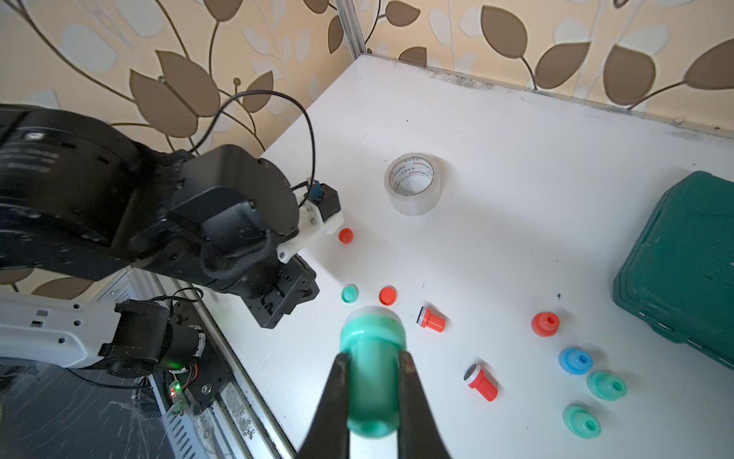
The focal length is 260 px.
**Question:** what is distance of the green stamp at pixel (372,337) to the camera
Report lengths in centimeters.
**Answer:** Its depth is about 9.4 centimeters.

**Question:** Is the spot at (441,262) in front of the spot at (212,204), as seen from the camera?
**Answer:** no

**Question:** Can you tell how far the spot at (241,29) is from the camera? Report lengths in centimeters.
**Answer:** The depth is 57.5 centimeters.

